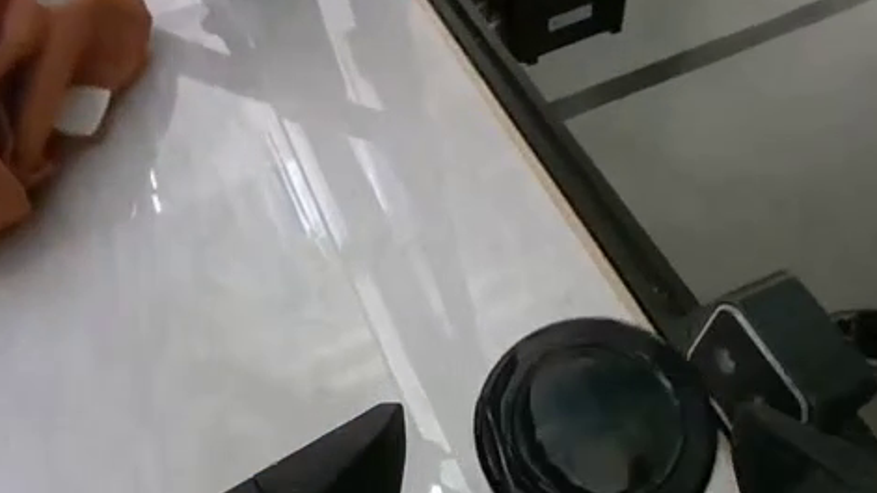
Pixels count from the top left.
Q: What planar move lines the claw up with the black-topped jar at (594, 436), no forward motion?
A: 0.004 m to the right and 0.002 m down should do it.
